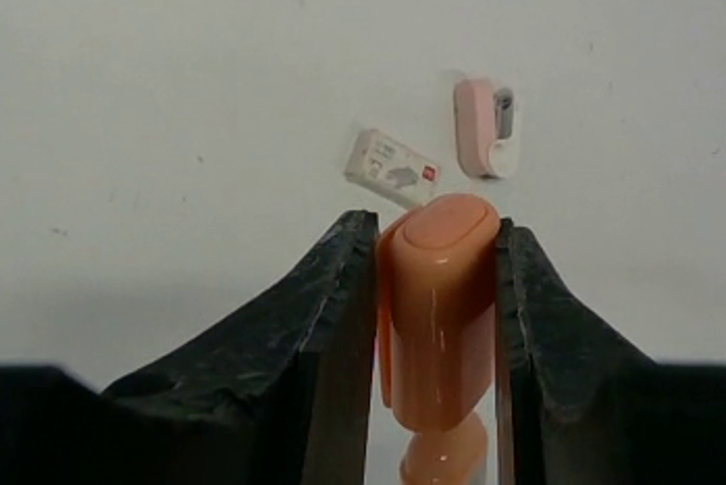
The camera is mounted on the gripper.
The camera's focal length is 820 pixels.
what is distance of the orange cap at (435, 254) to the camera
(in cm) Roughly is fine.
Approx. 13 cm

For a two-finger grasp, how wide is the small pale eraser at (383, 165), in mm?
Approx. 32 mm

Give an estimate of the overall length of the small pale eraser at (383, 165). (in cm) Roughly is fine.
Approx. 6 cm

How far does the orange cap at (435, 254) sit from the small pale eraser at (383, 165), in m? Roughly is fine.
Approx. 0.36 m

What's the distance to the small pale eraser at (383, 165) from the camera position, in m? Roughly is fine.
Approx. 0.49 m

